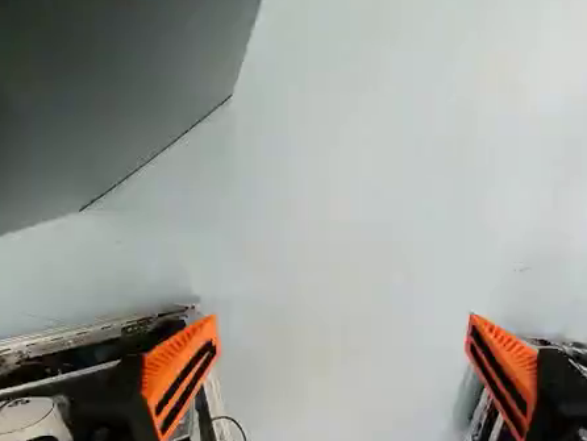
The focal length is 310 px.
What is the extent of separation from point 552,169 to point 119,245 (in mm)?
1571

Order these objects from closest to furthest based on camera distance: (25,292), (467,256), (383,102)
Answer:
1. (25,292)
2. (383,102)
3. (467,256)

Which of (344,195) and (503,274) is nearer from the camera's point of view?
(344,195)

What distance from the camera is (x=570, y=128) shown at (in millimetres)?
1196

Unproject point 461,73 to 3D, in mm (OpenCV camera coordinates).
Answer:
(556, -488, 1027)

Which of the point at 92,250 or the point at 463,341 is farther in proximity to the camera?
the point at 463,341

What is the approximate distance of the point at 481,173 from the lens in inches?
43.62

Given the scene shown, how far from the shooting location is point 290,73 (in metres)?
0.895

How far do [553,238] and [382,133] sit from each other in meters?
0.996

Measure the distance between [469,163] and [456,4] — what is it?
49.5cm

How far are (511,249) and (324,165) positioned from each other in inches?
35.63

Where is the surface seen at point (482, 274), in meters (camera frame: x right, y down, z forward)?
(0.774, 0.218, 1.185)

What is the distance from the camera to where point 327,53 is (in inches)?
35.68

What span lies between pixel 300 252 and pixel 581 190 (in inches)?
52.21

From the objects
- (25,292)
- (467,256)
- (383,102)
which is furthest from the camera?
(467,256)

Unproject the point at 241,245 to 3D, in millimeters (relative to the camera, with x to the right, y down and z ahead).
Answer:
(-143, 74, 922)

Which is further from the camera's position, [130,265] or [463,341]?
[463,341]

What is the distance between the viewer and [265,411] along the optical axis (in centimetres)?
101.3

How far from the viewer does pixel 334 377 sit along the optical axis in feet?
3.504

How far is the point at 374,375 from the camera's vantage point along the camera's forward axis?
111.6 cm

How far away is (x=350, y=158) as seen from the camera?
974 millimetres

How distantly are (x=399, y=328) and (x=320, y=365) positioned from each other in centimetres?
32.8

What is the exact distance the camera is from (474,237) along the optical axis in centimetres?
114.6
